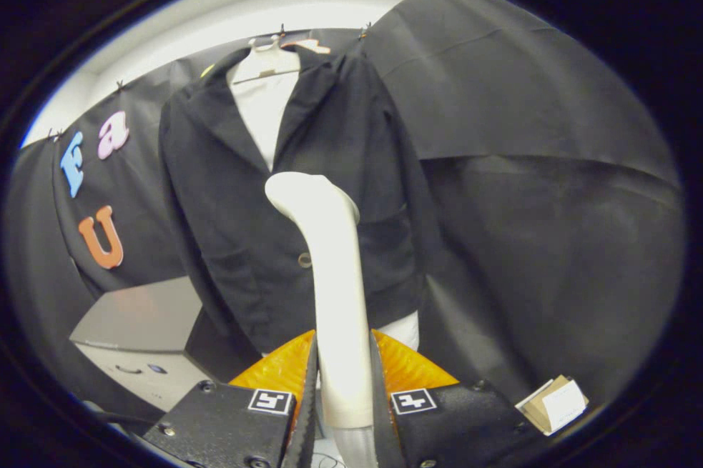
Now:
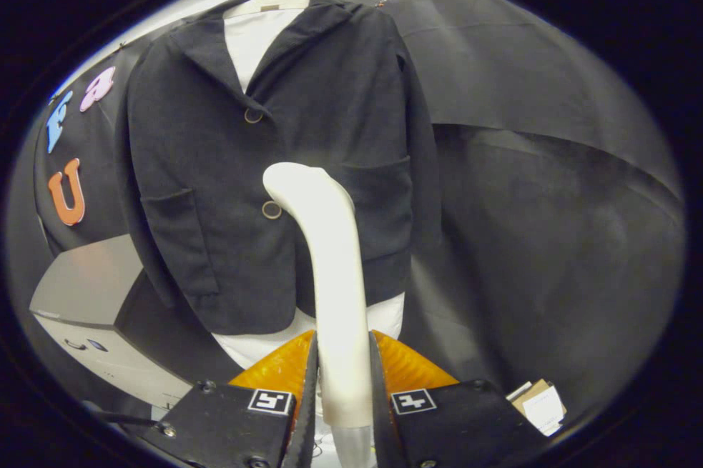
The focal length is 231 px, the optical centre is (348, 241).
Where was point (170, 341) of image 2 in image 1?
[225, 364]
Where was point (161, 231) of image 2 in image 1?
[222, 280]
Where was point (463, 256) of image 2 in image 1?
[475, 273]
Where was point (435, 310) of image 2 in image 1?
[458, 325]
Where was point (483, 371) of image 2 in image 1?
[509, 375]
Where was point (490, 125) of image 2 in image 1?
[478, 152]
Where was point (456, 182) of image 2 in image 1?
[458, 209]
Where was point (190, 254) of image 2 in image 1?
[246, 295]
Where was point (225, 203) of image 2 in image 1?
[271, 256]
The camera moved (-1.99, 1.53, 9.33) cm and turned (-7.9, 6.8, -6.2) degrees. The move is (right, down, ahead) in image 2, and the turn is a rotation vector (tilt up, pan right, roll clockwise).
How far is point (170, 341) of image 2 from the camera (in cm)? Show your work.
Same point in image 1: (225, 364)
Lens distortion: too large to triangulate
Depth by eye ≈ 26.2 cm
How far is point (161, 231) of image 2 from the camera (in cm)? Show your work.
Same point in image 1: (222, 280)
Lens distortion: too large to triangulate
Depth by eye ≈ 20.6 cm
